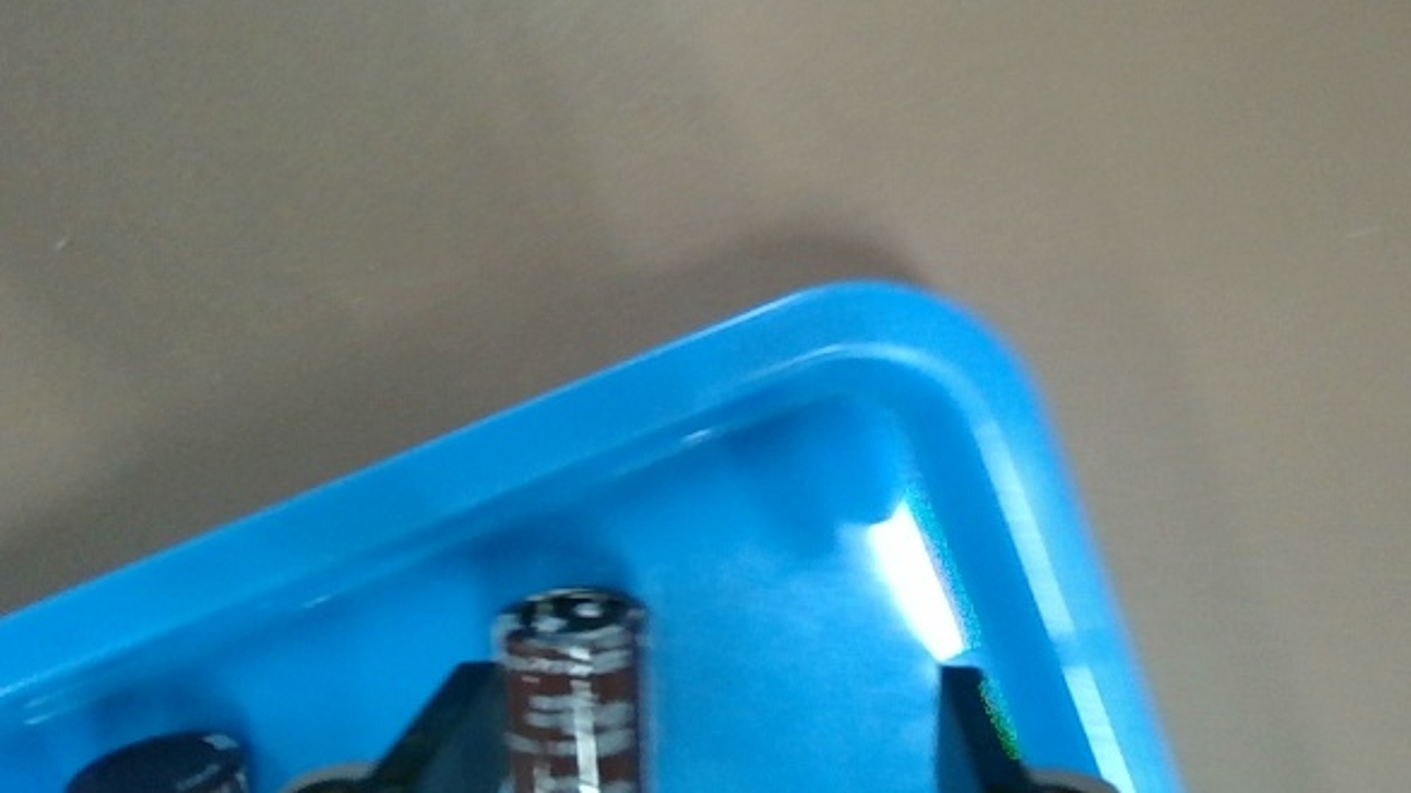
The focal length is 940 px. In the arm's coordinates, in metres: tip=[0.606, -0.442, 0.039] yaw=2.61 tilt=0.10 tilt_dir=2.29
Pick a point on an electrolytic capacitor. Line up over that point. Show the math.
Electrolytic capacitor: pixel (575, 726)
Spot straight below the gripper: (712, 648)
Offset right in the image ≈ -0.026 m
Offset up in the image ≈ -0.001 m
Image right, in the arm's axes = (cos(yaw), sin(yaw)) = (cos(2.61), sin(2.61)) = (-0.862, 0.507)
Image up, in the arm's axes = (-sin(yaw), cos(yaw)) = (-0.507, -0.862)
Move = offset right * image right + offset up * image up = -0.026 * (-0.862, 0.507) + (-0.001) * (-0.507, -0.862) = (0.023, -0.012) m
Target = tip + move = (0.606, -0.442) + (0.023, -0.012) = (0.629, -0.454) m
Distance to move = sqrt(0.023^2 + (-0.012)^2) = 0.026 m
Lined up before moving (within 0.02 m)? 0.026 >= 0.02, so no
